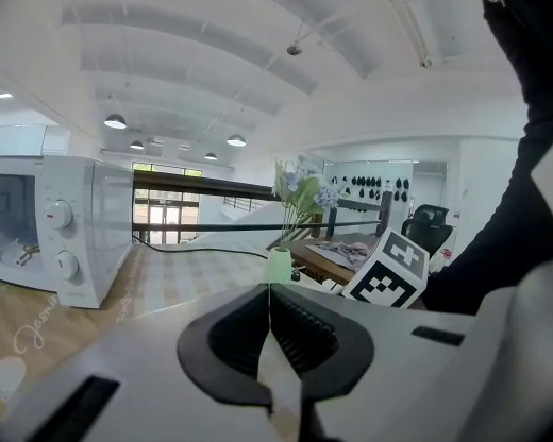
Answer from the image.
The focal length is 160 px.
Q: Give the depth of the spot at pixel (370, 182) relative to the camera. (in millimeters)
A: That's 3941 mm.
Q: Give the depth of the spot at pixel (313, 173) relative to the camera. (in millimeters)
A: That's 287 mm.
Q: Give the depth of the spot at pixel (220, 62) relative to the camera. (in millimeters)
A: That's 2156 mm.
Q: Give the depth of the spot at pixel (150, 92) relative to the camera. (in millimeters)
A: That's 2520 mm.
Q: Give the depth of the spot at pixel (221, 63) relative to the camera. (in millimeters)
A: That's 2182 mm.
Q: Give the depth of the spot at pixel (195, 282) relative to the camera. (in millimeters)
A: That's 355 mm.
